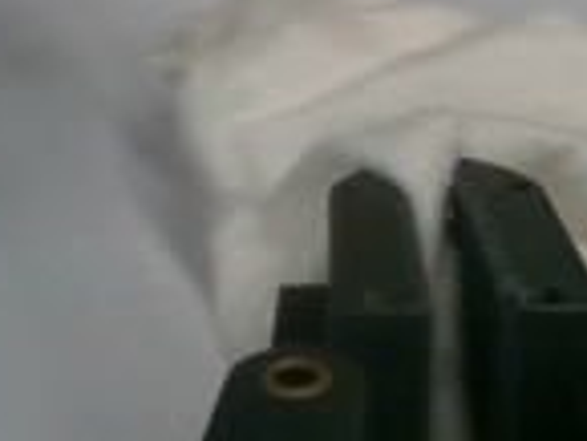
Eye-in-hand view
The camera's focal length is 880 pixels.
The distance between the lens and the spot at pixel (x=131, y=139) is 274mm.
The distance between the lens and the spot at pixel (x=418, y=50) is 252mm.
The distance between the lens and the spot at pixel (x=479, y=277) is 94mm.
